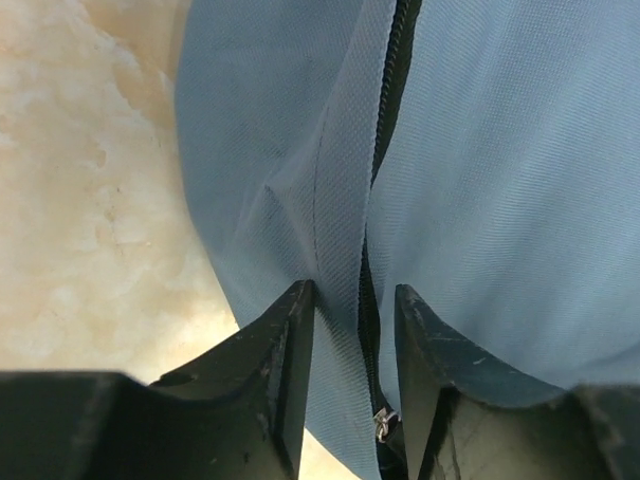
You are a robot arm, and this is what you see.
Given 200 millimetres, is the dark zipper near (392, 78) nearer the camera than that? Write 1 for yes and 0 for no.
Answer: 1
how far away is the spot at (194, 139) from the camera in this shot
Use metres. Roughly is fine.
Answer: 0.19 metres
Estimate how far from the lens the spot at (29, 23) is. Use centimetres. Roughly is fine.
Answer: 17 centimetres
